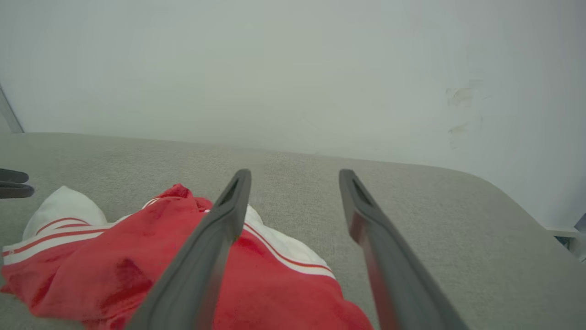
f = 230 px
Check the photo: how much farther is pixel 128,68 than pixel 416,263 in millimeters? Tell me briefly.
Pixel 128,68 is more remote from the camera than pixel 416,263 by 518 mm.

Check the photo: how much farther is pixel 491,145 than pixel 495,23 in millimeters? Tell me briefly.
Pixel 491,145 is more remote from the camera than pixel 495,23 by 117 mm.

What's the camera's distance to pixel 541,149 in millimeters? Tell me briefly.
In this image, the depth of pixel 541,149 is roughly 556 mm.

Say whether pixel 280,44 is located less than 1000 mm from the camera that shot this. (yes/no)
yes

